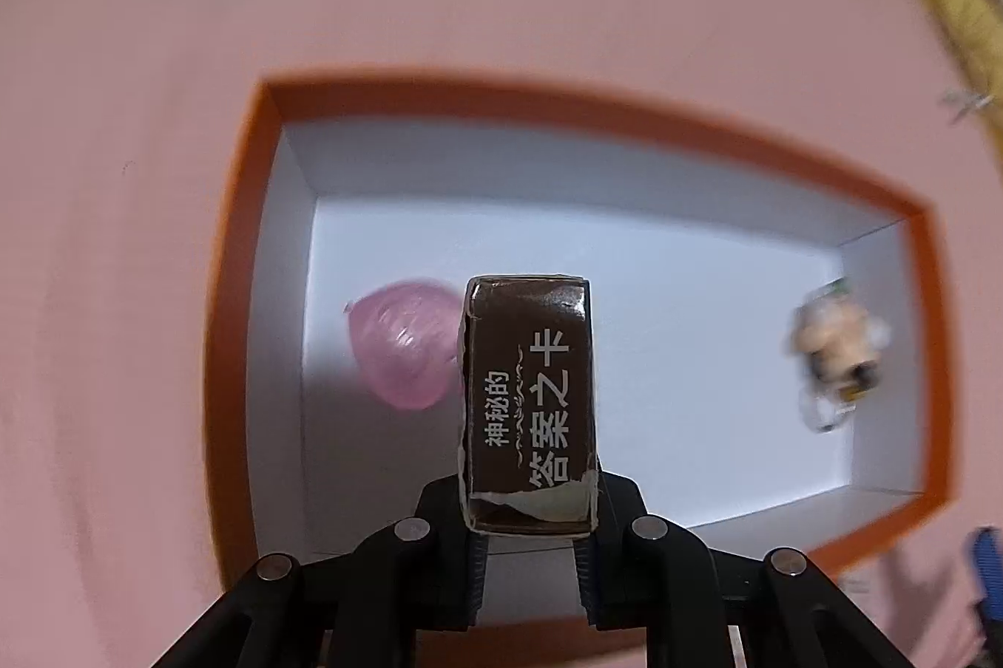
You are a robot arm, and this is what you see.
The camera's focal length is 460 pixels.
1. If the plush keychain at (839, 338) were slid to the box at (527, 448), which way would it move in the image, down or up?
Down.
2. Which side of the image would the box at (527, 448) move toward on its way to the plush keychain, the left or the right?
Right.
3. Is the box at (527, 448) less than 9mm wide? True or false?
False.
